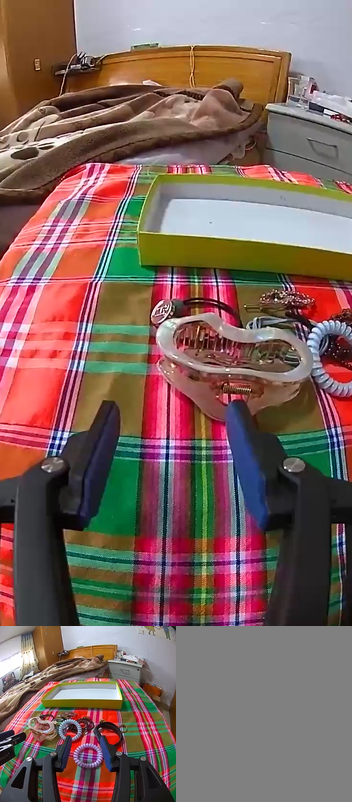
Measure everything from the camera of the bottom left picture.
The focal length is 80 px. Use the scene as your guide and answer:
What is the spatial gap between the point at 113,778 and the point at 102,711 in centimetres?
17.8

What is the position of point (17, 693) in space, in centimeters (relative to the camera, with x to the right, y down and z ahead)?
(-72.7, -22.0, 60.9)

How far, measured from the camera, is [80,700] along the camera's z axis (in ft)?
0.794

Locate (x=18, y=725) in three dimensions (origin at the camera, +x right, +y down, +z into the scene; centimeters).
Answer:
(-24.9, 4.0, 21.9)

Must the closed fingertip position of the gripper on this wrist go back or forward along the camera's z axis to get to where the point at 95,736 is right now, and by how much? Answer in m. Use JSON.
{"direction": "forward", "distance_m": 0.049}

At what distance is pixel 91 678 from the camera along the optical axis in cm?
45.3

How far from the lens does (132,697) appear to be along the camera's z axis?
0.281 metres

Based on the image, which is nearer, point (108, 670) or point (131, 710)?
point (131, 710)

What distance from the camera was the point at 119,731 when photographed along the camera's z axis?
0.162m

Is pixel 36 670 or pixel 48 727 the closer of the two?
pixel 48 727

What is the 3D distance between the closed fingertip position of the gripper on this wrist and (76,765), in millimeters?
56

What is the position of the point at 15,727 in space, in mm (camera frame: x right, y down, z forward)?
(-264, 46, 214)

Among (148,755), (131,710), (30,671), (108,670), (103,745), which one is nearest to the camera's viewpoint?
(103,745)

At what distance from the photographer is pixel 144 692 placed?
0.311m

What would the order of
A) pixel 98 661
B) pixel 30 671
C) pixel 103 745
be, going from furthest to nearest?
pixel 30 671 → pixel 98 661 → pixel 103 745

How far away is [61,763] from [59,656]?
7.710ft

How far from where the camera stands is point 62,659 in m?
1.782

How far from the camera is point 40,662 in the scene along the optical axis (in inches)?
69.69

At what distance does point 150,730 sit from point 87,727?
0.168m

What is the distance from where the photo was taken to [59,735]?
0.185m

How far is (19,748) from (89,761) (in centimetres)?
18.7

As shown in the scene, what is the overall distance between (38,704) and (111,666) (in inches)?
34.99

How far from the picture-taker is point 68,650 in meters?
1.549

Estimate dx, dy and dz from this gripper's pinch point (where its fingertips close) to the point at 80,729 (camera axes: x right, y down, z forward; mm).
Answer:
(-14, -6, 53)

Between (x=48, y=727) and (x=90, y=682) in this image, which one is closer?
(x=48, y=727)

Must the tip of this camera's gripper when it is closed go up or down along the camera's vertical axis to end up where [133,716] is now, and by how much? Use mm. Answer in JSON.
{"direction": "up", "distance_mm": 34}

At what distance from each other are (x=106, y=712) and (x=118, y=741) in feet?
0.305
